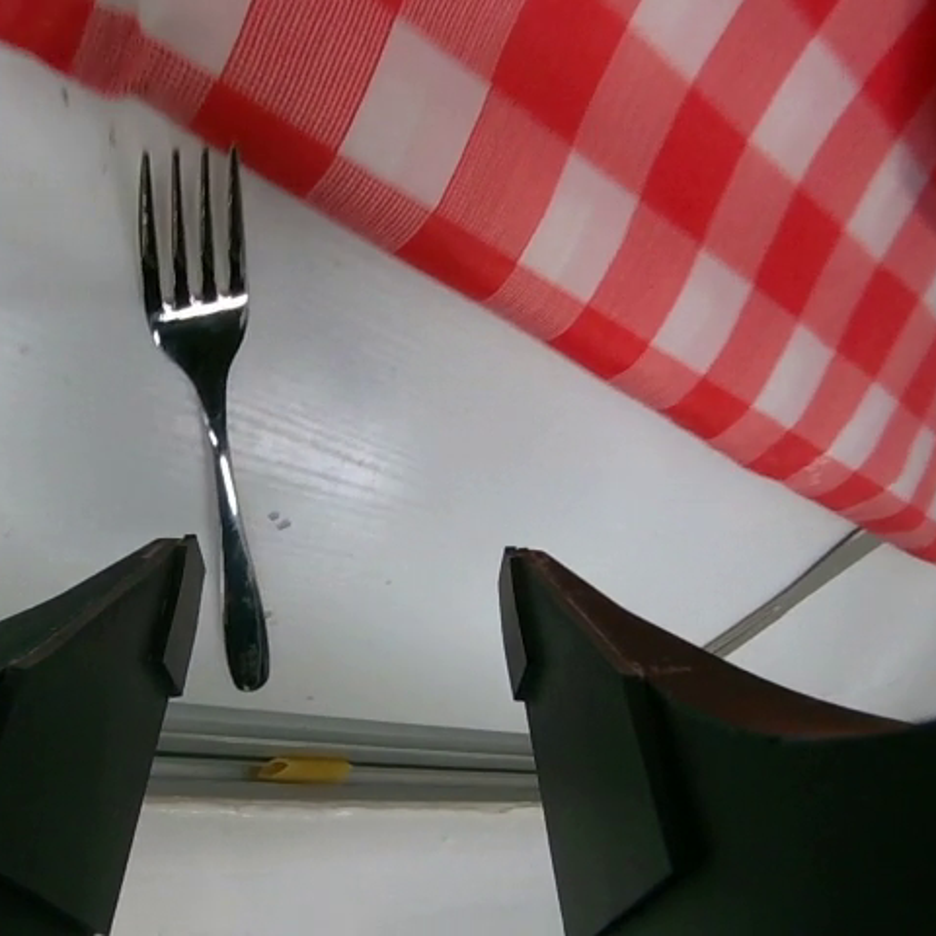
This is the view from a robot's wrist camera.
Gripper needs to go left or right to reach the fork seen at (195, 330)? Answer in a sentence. The side of the gripper that the fork seen at (195, 330) is on is the left.
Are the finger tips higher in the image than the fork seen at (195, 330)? No.
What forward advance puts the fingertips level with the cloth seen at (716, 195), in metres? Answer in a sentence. In the pointing direction, the distance still to close between the jaws and the cloth seen at (716, 195) is 0.124 m.
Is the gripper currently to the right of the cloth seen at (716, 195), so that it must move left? No.
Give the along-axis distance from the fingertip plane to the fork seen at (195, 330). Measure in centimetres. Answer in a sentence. In the gripper's forward direction, the gap from the tips to the fork seen at (195, 330) measures 7.2 cm.
